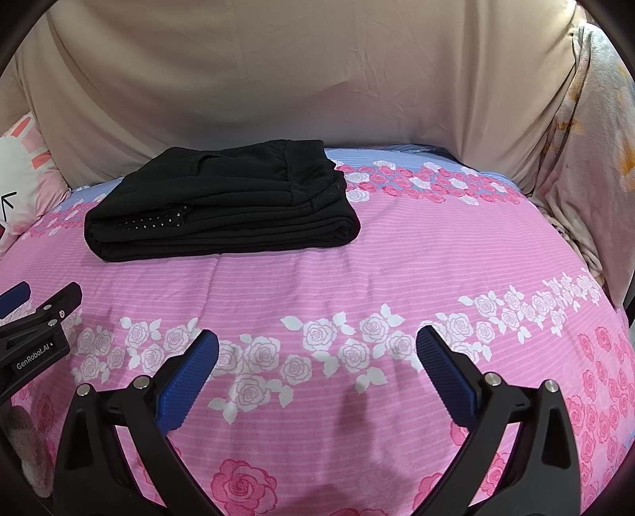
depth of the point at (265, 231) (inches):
8.6
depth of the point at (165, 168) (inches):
8.9
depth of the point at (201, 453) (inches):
3.8
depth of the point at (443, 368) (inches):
3.3
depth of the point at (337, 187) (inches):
8.9
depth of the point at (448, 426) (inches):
4.4
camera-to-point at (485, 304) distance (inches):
7.1
